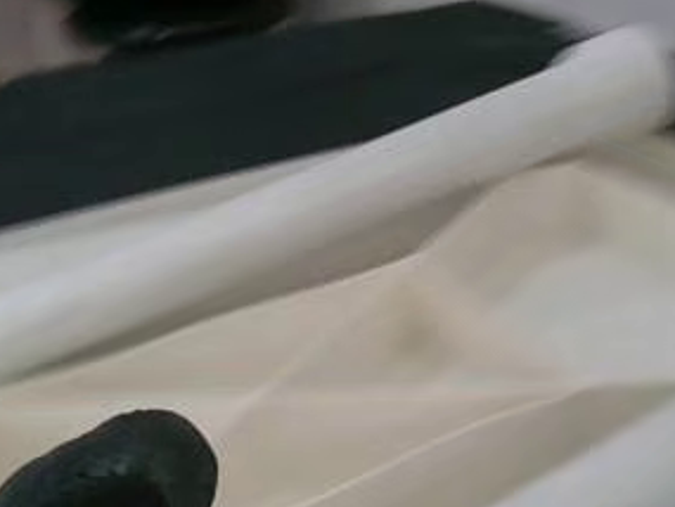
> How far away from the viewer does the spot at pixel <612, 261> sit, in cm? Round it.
It's 40 cm away.
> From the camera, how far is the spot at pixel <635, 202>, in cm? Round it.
That's 42 cm.
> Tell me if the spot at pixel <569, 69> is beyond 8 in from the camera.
Yes
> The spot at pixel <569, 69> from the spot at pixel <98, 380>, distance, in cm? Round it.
approx 25 cm
